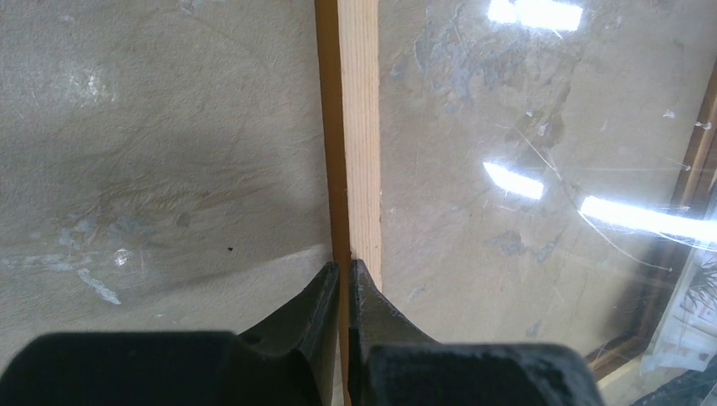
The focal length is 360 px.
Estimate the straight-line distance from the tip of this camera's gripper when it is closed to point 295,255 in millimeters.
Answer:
25

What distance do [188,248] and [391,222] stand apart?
9.0 centimetres

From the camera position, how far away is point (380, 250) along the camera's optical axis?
0.175 meters

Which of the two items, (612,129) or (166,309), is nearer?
(166,309)

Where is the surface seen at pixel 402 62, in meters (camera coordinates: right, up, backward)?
(0.016, 0.060, -0.151)

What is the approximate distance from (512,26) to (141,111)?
162 millimetres

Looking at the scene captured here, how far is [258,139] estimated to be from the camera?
0.443 ft

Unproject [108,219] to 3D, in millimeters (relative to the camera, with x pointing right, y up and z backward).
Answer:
(-86, -4, -121)

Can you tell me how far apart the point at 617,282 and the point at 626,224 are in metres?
0.060

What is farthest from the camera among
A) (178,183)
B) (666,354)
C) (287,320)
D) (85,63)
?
(666,354)

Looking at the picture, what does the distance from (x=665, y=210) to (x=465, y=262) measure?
8.87 inches

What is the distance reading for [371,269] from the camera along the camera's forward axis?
0.171 meters

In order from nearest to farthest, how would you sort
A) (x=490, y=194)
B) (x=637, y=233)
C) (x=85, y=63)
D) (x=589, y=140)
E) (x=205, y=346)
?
1. (x=205, y=346)
2. (x=85, y=63)
3. (x=490, y=194)
4. (x=589, y=140)
5. (x=637, y=233)

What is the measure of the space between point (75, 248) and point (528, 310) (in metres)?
0.266

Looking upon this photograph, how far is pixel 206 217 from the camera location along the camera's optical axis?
5.35 inches

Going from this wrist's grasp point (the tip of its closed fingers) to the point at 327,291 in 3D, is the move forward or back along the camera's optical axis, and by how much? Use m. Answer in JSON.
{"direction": "back", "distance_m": 0.042}

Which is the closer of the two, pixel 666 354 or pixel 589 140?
pixel 589 140

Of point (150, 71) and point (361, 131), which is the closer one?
point (150, 71)

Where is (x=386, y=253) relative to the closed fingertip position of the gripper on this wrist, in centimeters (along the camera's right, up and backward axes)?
(1.9, 0.2, -3.4)

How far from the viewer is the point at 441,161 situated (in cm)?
17.9

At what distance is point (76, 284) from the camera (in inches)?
4.85

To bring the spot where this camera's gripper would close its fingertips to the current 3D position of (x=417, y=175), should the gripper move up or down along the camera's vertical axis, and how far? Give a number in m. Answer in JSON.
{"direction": "up", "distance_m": 0.040}

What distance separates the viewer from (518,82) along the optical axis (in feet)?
0.606

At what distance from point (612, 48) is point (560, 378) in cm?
24.5

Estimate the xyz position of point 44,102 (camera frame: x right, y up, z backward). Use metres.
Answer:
(-0.092, 0.030, -0.104)

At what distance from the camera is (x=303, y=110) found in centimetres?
13.9

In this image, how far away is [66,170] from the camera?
112 millimetres
